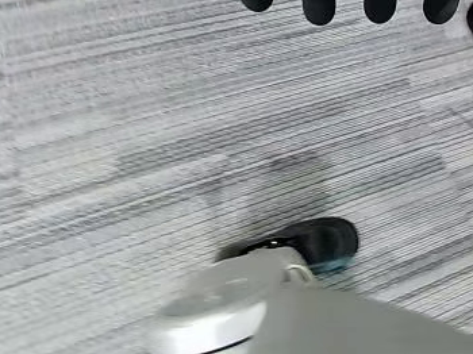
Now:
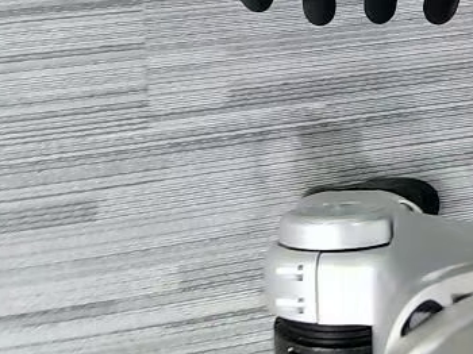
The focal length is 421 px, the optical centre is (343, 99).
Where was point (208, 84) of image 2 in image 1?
[92, 156]
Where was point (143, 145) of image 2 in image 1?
[22, 238]
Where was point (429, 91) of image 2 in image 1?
[334, 123]
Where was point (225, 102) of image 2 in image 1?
[113, 172]
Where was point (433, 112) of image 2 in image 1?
[341, 144]
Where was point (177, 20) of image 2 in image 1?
[48, 91]
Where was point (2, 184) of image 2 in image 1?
out of view
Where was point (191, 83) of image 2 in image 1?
[71, 157]
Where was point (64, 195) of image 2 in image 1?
out of view
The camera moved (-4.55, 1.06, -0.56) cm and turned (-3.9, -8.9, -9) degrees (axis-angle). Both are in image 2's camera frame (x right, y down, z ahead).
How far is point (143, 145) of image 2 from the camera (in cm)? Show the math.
Same point in image 1: (22, 238)
Lens distortion: small
With the camera's turn undone = (22, 238) rotated by (3.9, 8.9, 9) degrees = (106, 154)
Disparity in x = 106 - 143 = -37 px
Pixels from centre = 106 - 343 = -237 px
Depth = (focal length * move right - pixels from centre * move ahead) / disparity = (421 * (-4.55) - (-237) * (-0.56)) / (-37) = (-1915.55 - 132.72) / (-37) = -2048.27 / (-37) = 55.4 cm
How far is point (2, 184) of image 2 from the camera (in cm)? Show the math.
Same point in image 1: out of view, so can't triangulate
Depth by eye ~ 52.6 cm
